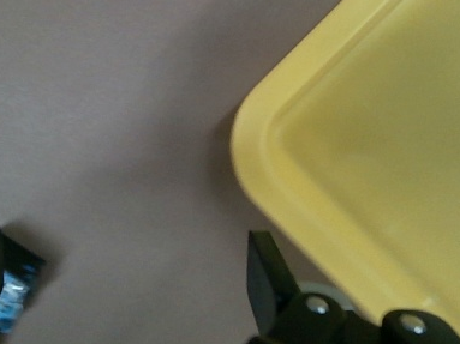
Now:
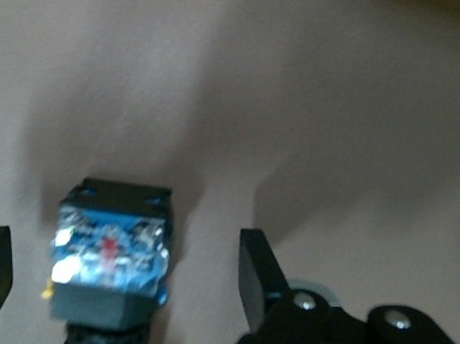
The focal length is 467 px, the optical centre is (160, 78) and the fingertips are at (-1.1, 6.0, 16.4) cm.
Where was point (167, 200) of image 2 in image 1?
[39, 269]
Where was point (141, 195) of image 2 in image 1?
[22, 261]
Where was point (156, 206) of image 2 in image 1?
[29, 273]
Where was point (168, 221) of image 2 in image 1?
[32, 286]
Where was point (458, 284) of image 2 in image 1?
out of view
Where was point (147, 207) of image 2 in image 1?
[23, 272]
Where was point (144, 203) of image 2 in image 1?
[21, 267]
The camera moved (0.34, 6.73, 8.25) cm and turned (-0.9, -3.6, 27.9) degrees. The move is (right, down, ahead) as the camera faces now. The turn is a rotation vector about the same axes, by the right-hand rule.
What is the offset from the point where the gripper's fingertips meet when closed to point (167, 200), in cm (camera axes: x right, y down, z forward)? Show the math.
Match in image 1: (39, 269)
Lens distortion: small
With the camera's turn undone = (39, 269) rotated by (0.9, 3.6, -27.9) degrees = (169, 286)
Shift in y = 286 − 200 = 86 px
Pixels from centre = 286 − 78 = 208 px
Depth = (focal length × move down − pixels from centre × move ahead) ÷ shift = (467 × 6.73 − 208 × 8.25) ÷ 86 = (3142.91 − 1716) ÷ 86 = 1426.91 ÷ 86 = 16.6 cm
Right of the camera = (x − centre x) × depth ÷ focal length = (167 − 160) × 16.6 ÷ 467 = 0.2 cm
Down from the camera = (y − centre y) × depth ÷ focal length = (200 − 78) × 16.6 ÷ 467 = 4.3 cm
Offset = (right, down, depth) − fingertips = (0.2, 4.3, 16.6) − (-1.1, 6.0, 16.4) = (1.3, -1.7, 0.2) cm
Between the fingers? maybe
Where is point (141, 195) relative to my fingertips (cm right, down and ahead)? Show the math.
Match in image 1: (22, 261)
Lens distortion: small
With the camera's turn undone = (22, 261) rotated by (0.9, 3.6, -27.9) degrees = (151, 287)
Shift in y = 287 − 195 = 92 px
Pixels from centre = 287 − 78 = 209 px
Depth = (focal length × move down − pixels from centre × move ahead) ÷ shift = (467 × 6.73 − 209 × 8.25) ÷ 92 = (3142.91 − 1724.25) ÷ 92 = 1418.66 ÷ 92 = 15.4 cm
Right of the camera = (x − centre x) × depth ÷ focal length = (141 − 160) × 15.4 ÷ 467 = -0.6 cm
Down from the camera = (y − centre y) × depth ÷ focal length = (195 − 78) × 15.4 ÷ 467 = 3.9 cm
Offset = (right, down, depth) − fingertips = (-0.6, 3.9, 15.4) − (-1.1, 6.0, 16.4) = (0.5, -2.1, -1.0) cm
Between the fingers? no
